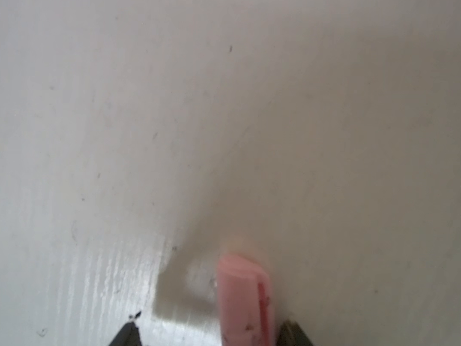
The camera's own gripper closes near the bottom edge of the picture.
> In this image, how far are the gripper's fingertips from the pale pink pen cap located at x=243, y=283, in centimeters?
The pale pink pen cap located at x=243, y=283 is 2.3 centimeters away.
